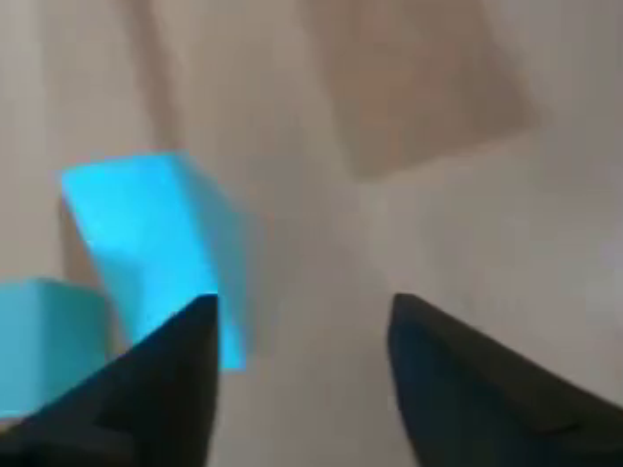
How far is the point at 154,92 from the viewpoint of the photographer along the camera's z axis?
0.565 feet

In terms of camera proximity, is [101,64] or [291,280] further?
[101,64]

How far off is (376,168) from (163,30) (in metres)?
0.08

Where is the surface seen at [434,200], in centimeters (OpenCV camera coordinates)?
(3.0, -0.8, 14.5)

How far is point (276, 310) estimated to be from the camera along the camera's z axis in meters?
0.15

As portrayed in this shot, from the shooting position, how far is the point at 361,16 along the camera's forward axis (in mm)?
162

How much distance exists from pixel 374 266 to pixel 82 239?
8.6 cm

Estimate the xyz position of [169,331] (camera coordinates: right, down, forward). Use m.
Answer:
(-0.022, 0.015, 0.086)

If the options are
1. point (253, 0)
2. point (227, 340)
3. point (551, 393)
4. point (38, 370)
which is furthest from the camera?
point (253, 0)

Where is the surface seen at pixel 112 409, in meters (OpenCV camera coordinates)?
(-0.022, 0.019, 0.062)

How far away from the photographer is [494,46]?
15.1 cm

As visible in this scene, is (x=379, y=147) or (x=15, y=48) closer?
(x=379, y=147)

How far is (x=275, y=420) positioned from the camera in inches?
5.53

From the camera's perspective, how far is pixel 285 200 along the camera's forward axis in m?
0.15

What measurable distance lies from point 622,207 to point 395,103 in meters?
0.06

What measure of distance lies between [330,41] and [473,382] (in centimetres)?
11.3

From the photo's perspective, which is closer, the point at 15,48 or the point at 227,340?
the point at 227,340

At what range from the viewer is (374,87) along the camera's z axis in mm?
156

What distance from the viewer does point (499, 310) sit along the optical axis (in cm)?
13.5

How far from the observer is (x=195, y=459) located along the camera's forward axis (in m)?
0.08

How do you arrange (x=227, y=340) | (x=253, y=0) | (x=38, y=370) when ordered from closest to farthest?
(x=38, y=370)
(x=227, y=340)
(x=253, y=0)

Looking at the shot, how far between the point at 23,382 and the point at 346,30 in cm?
12.3

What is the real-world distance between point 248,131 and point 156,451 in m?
0.11
